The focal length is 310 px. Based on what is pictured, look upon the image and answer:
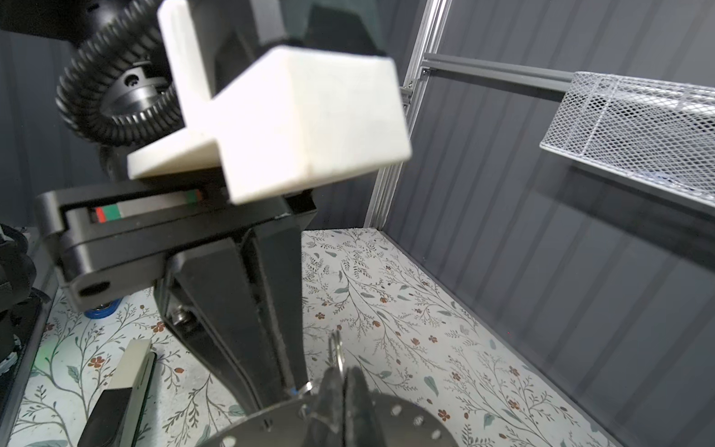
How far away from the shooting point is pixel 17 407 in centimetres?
31.2

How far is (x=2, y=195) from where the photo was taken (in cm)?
50.6

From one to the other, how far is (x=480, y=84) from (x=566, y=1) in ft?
0.621

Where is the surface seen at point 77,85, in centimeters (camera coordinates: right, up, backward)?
(-8.2, 3.8, -8.5)

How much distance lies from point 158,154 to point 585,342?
0.681 m

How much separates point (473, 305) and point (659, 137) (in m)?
0.457

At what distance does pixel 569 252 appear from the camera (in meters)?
0.566

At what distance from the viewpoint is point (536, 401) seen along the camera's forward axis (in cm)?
52.0

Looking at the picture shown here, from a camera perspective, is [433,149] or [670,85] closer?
[670,85]

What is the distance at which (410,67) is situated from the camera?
798 mm

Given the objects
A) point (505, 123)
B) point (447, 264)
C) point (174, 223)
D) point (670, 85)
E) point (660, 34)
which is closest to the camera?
point (174, 223)

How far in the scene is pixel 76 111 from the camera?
0.299 feet

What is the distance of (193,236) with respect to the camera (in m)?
0.104

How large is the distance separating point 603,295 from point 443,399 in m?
0.315

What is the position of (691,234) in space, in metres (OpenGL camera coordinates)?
(0.460, -0.013, -0.443)

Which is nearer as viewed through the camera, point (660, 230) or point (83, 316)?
point (83, 316)

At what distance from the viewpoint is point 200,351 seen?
0.132m

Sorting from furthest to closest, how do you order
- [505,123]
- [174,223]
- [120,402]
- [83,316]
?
1. [505,123]
2. [83,316]
3. [120,402]
4. [174,223]

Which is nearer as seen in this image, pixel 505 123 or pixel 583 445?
pixel 583 445

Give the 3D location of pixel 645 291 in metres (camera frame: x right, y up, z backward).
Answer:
(0.435, -0.094, -0.486)

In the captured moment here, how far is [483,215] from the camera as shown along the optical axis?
700 millimetres

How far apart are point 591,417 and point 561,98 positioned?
0.517 meters

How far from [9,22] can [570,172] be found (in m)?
0.683
